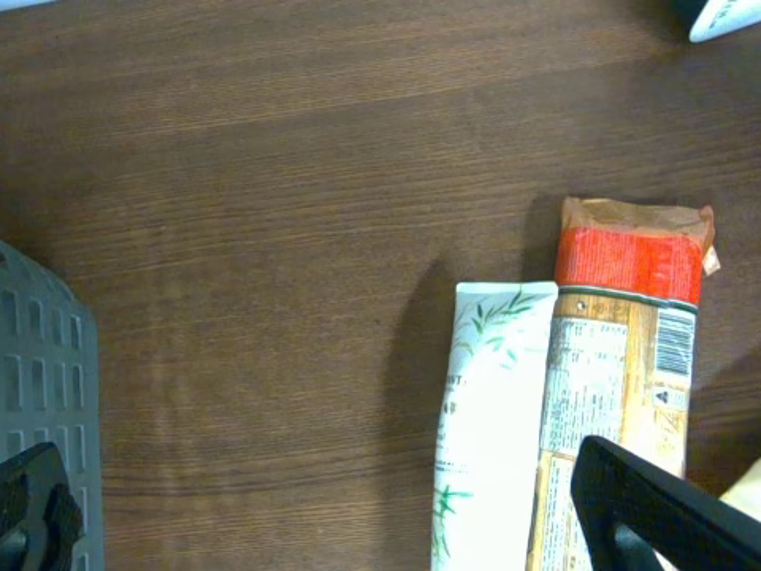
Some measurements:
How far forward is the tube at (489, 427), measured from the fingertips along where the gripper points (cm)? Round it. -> 16 centimeters
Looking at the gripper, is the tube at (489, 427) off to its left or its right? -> right
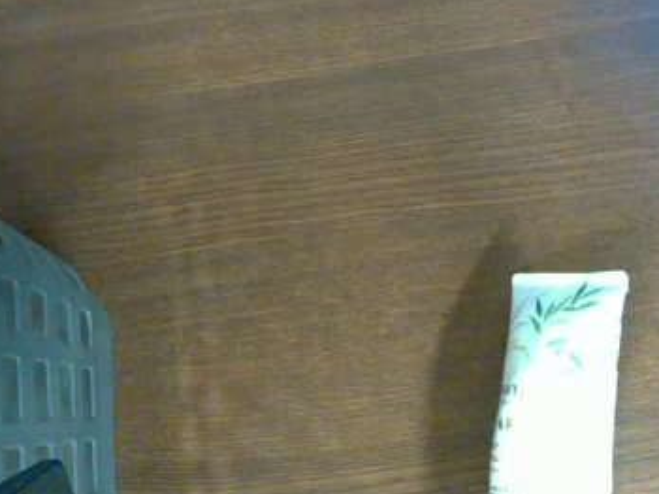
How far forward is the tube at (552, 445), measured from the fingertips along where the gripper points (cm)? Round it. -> 16 centimeters
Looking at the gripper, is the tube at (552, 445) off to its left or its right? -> right
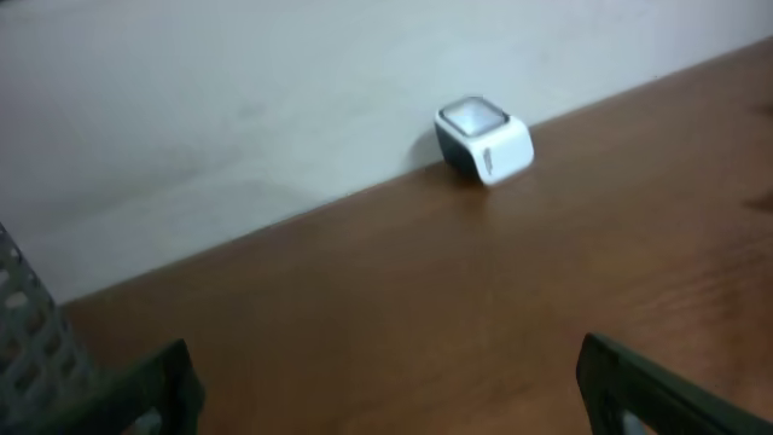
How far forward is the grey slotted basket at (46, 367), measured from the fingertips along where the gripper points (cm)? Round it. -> 15 centimeters
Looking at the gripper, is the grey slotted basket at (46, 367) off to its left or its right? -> left
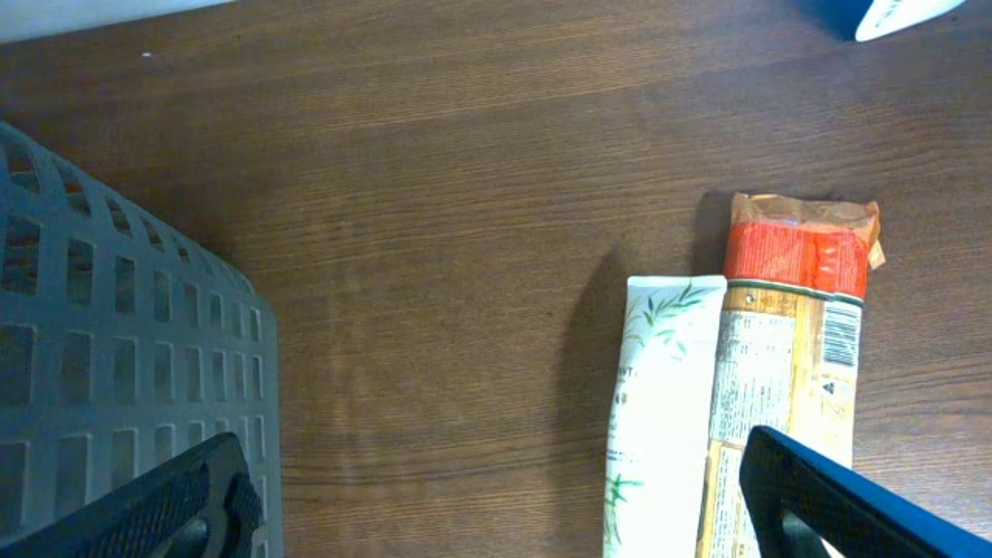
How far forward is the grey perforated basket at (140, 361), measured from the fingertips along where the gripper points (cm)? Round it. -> 10 centimeters
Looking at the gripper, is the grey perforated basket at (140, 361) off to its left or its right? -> left
